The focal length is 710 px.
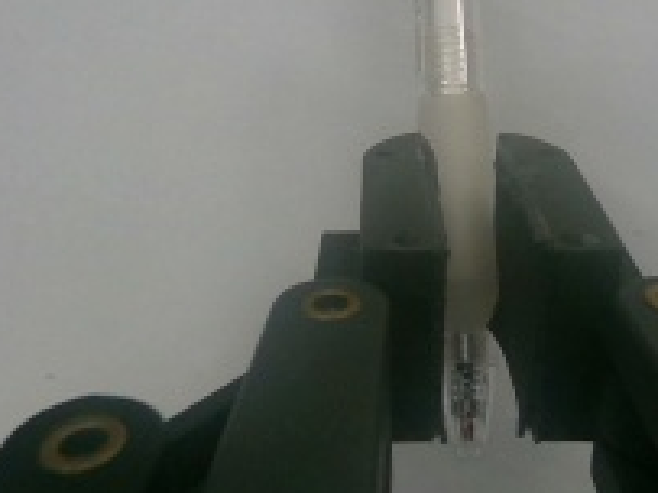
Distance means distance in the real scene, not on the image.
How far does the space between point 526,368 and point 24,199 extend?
0.127 meters

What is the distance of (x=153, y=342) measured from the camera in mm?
145

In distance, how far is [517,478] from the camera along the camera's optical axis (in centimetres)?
12.4

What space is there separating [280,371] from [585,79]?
127mm

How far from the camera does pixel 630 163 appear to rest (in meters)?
0.149

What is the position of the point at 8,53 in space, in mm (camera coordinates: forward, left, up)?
(190, 83, 50)

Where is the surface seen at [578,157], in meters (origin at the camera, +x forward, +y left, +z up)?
(0.152, -0.056, 0.020)

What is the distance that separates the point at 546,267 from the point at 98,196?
11.6 centimetres

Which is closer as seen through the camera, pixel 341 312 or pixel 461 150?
pixel 341 312

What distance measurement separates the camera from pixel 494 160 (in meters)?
0.101

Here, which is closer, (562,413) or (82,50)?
(562,413)

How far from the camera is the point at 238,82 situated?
175 mm

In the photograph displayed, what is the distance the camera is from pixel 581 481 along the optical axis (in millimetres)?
122

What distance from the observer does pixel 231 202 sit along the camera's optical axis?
159 millimetres

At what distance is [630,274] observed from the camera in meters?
0.079

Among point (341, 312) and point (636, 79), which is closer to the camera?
point (341, 312)

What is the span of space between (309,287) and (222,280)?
0.073 m
